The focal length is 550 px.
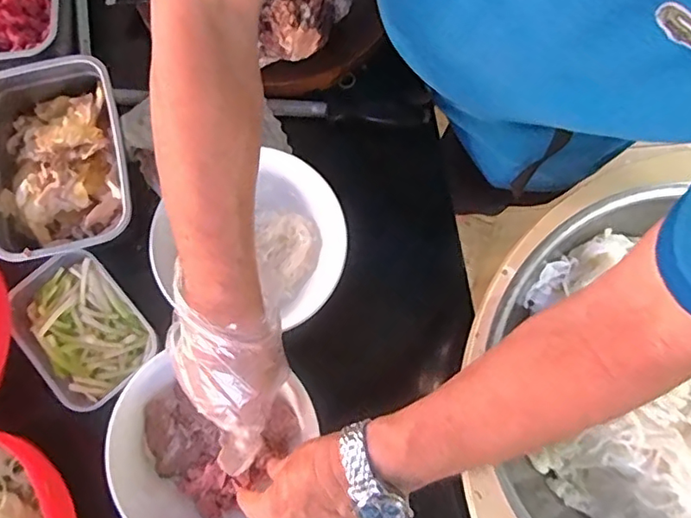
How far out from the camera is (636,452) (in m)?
0.49

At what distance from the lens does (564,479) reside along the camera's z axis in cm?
53.1

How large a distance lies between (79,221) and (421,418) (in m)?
0.39

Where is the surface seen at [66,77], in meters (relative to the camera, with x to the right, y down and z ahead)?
(-0.310, -0.202, 0.570)

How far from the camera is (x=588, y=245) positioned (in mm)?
527

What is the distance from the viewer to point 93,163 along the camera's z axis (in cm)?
55.9

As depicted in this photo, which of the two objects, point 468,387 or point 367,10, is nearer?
point 468,387

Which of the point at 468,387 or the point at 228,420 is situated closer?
the point at 468,387

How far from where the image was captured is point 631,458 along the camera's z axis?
0.49m

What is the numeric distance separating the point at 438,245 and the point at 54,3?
20.61 inches

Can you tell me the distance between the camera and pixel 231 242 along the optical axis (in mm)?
402

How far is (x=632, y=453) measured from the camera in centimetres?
49.5

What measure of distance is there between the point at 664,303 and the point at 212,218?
0.935 feet

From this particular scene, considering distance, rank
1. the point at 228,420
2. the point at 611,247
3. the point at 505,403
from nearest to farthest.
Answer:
the point at 505,403 → the point at 228,420 → the point at 611,247

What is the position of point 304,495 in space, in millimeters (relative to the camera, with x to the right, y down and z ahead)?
(-33, 182, 436)

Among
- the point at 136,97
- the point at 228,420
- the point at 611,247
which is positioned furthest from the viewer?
the point at 136,97

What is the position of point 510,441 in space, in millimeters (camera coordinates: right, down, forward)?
(109, 122, 395)

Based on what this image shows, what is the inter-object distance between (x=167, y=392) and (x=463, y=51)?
16.43 inches

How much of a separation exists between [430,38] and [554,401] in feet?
0.84

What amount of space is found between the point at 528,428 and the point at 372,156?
0.37 m

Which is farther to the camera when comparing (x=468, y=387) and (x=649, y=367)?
(x=468, y=387)

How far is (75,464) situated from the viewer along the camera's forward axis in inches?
23.53

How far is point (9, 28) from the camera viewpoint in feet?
1.81
